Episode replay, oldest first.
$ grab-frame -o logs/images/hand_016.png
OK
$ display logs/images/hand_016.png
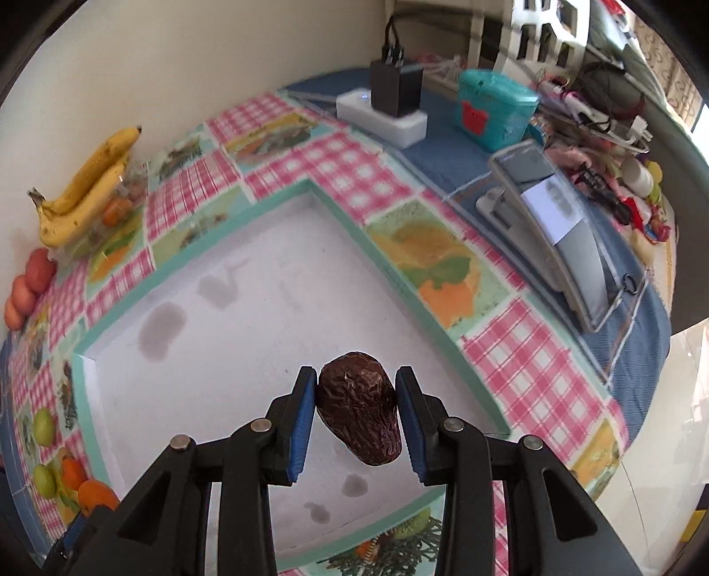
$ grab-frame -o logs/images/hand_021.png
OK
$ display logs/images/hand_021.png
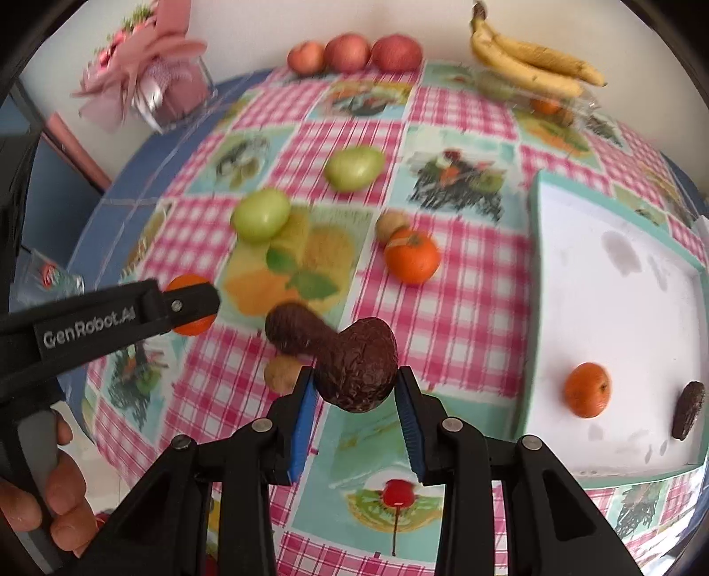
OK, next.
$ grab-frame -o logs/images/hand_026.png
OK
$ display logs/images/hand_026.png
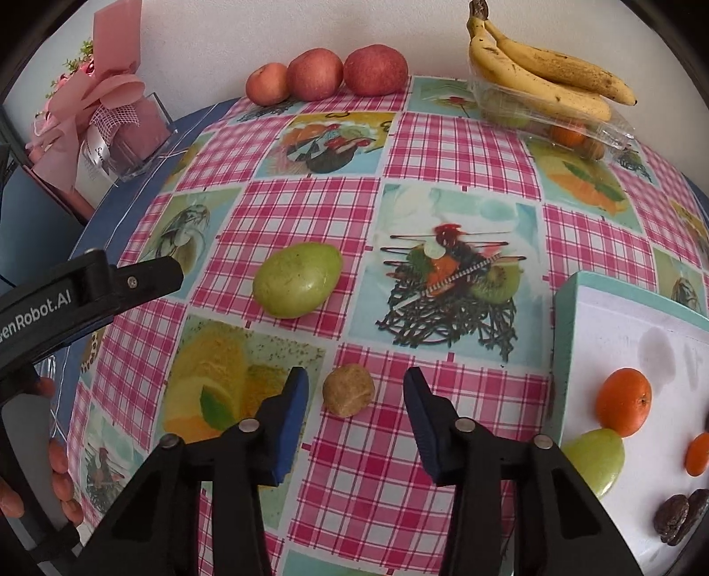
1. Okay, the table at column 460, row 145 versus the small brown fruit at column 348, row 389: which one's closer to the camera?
It's the small brown fruit.
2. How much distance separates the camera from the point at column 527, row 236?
I'd estimate 152 millimeters.
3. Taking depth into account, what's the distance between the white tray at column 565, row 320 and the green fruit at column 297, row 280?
roughly 142 millimeters
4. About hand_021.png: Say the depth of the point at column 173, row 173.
Roughly 294 millimeters from the viewpoint.
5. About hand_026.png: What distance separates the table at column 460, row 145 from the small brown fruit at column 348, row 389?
Around 210 millimeters.
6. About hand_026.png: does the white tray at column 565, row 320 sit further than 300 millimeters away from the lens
No.
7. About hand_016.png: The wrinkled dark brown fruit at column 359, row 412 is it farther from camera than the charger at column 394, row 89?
No.
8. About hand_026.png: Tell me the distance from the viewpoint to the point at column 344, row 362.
146 millimeters from the camera.
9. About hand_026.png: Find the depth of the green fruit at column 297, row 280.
Somewhere near 133 millimeters.
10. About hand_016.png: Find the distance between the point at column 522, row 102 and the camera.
I'd estimate 184 millimeters.
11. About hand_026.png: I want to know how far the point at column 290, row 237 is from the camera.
Roughly 186 millimeters.
